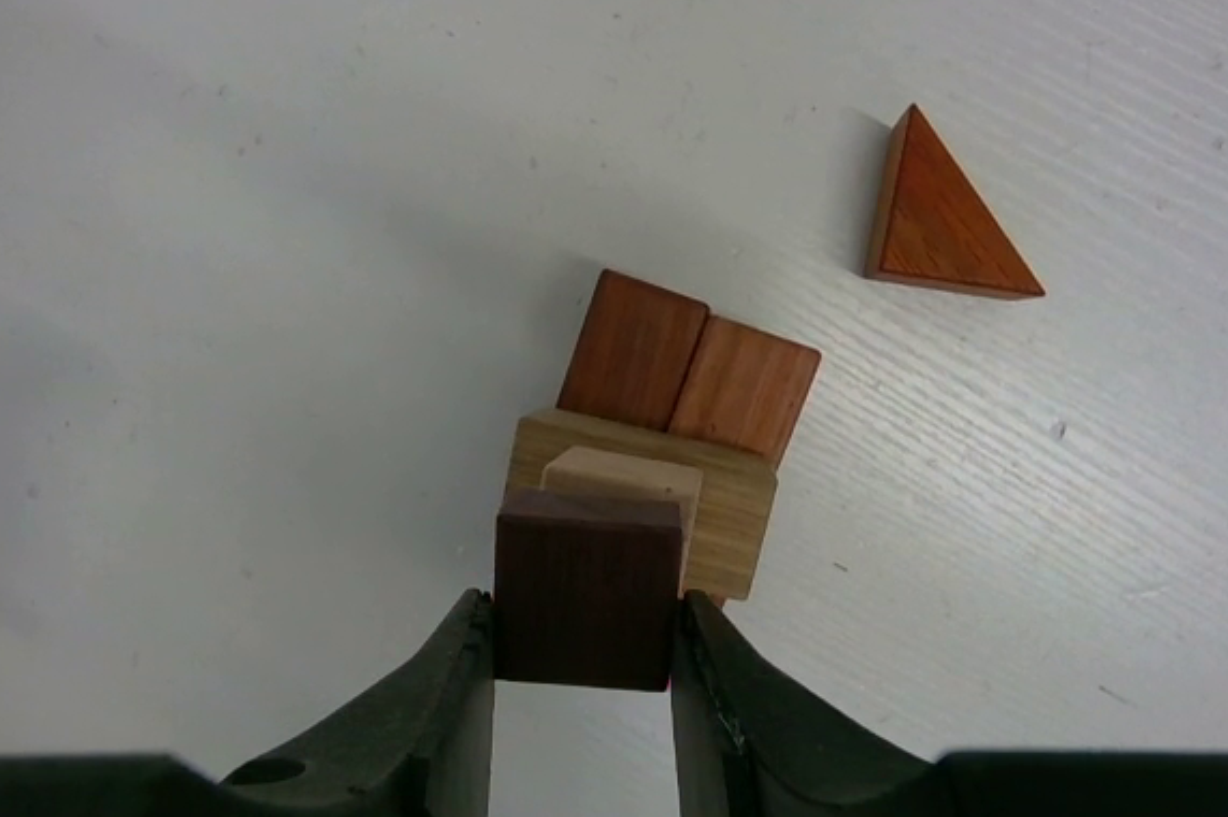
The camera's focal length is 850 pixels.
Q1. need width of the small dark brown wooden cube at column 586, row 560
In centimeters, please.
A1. Something like 3.0 centimeters.

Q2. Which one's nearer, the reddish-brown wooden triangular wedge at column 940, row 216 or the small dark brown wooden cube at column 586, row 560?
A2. Looks like the small dark brown wooden cube.

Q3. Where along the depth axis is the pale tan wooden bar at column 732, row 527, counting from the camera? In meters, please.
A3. The camera is 0.190 meters from the pale tan wooden bar at column 732, row 527.

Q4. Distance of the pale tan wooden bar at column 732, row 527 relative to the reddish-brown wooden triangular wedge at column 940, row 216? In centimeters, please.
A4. approx 9.7 centimeters

